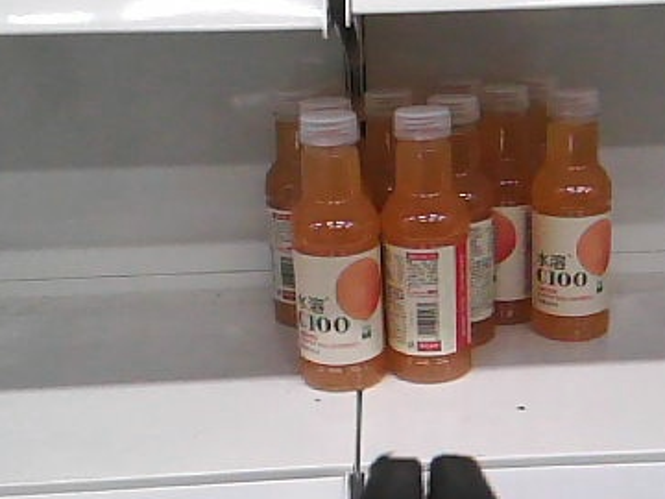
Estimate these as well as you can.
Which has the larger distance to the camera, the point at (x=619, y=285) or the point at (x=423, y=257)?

point at (x=619, y=285)

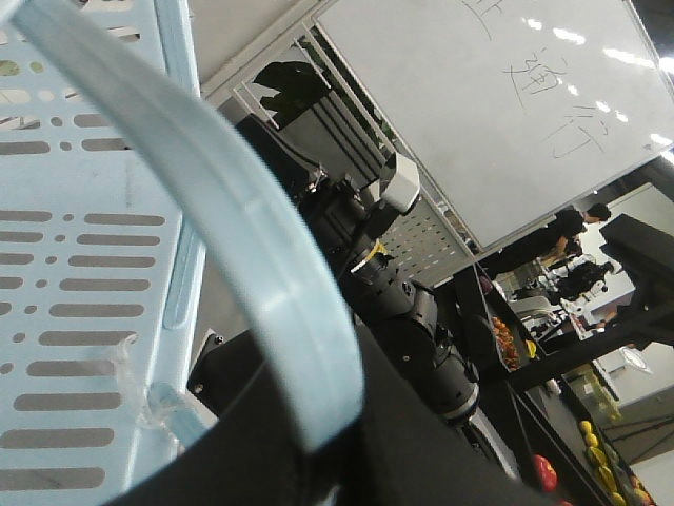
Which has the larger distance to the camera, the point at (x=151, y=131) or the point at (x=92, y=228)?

point at (x=92, y=228)

